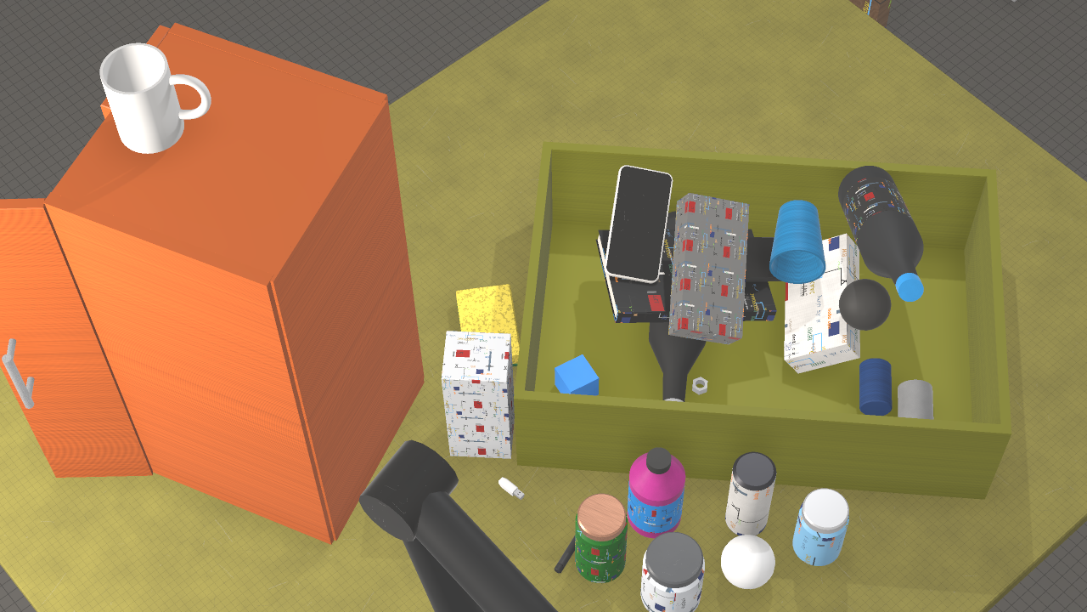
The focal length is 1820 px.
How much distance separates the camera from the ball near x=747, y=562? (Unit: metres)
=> 2.21m
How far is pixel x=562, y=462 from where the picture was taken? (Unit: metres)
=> 2.34m
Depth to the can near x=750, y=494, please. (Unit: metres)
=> 2.19m
